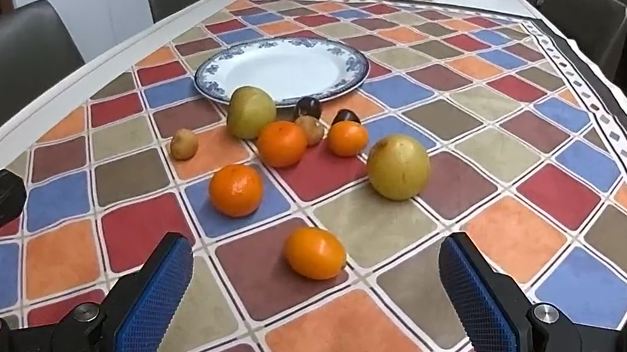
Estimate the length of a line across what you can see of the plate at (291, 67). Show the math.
Actual span ≈ 21.6 cm
Edges: (196, 84), (367, 60)
Span in the image = √((367 - 196)² + (84 - 60)²) = 173 px
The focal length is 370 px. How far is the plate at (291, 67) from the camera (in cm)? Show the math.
Depth = focal length × actual span / span in the image = 370 × 21.6 / 173 = 46.2 cm
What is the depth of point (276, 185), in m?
0.296
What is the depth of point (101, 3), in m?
1.087
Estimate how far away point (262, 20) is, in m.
0.691
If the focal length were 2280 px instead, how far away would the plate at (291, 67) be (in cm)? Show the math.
Depth = focal length × actual span / span in the image = 2280 × 21.6 / 173 = 284.7 cm
